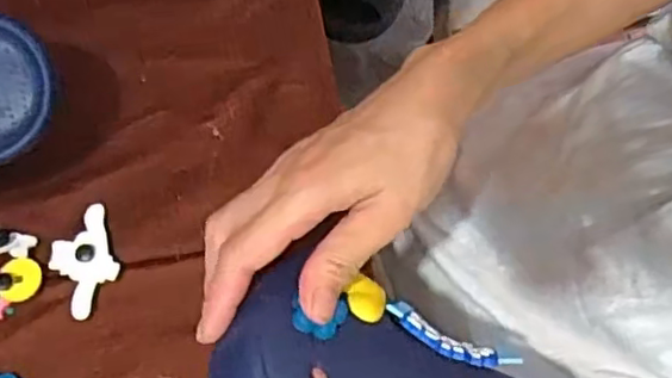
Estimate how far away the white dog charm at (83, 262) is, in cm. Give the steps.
Opposite edges: (99, 203), (79, 321)
Physical span ≈ 6.7 cm
Apparent span = √((99 − 79)² + (321 − 203)²) = 120 px
Focal length ≈ 740 px
Depth = focal length × physical span / apparent span = 740 × 6.7 / 120 = 41.3 cm
